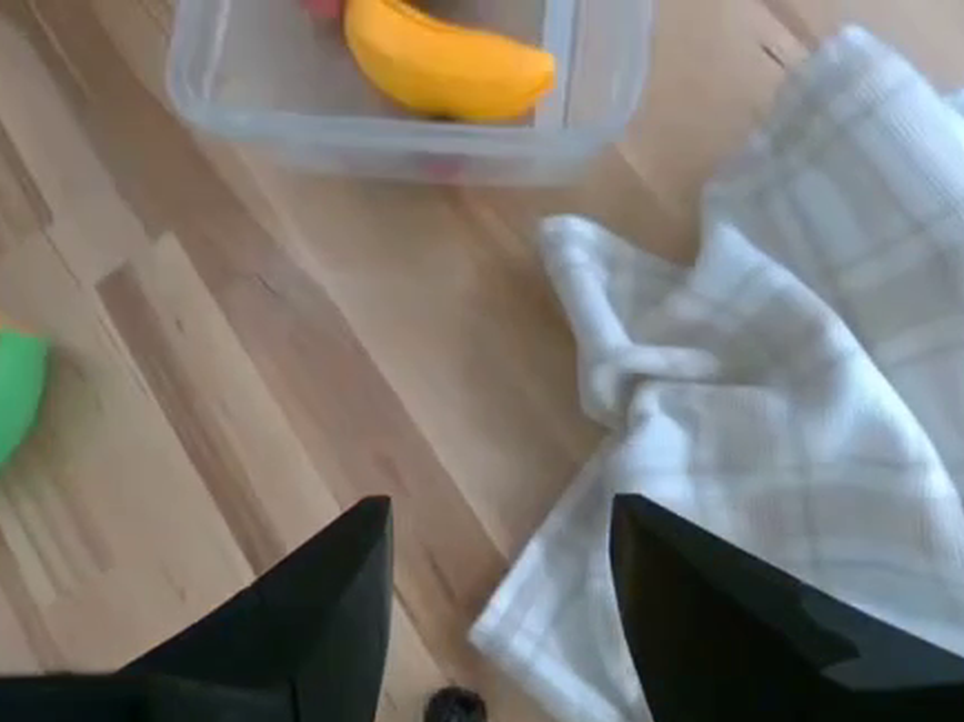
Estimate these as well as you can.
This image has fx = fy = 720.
* **gripper-frame in-plane gripper move to the banana (m):** left by 0.005 / up by 0.077
* **the banana depth (m):** 0.285
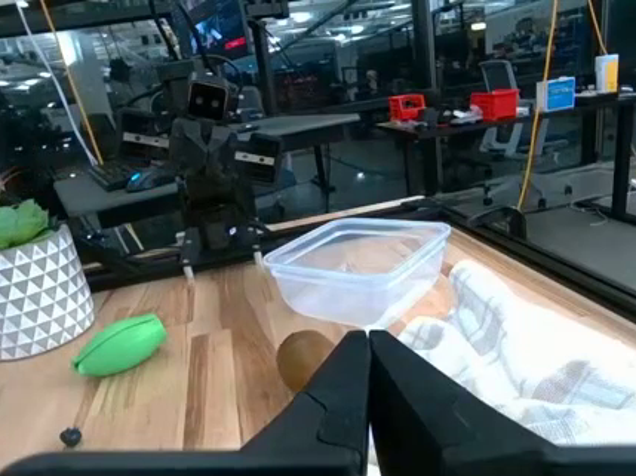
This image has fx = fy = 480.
* **gripper-frame in-plane gripper move to the small dark ball (m):** left by 0.215 / down by 0.206
* **the small dark ball depth (m):** 0.381
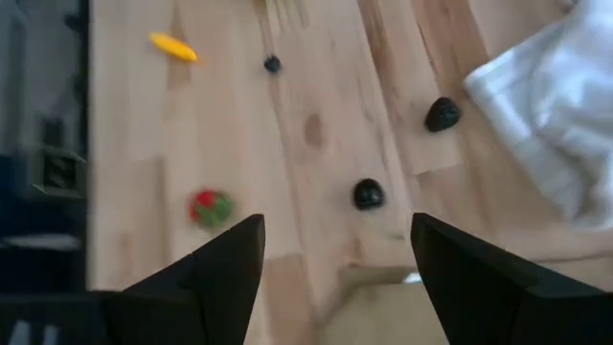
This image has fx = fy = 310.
* **gripper-frame in-plane gripper move to the glossy dark berry @ [443, 116] (m):** right by 0.086 / up by 0.014
* **the glossy dark berry @ [443, 116] depth (m):** 0.228
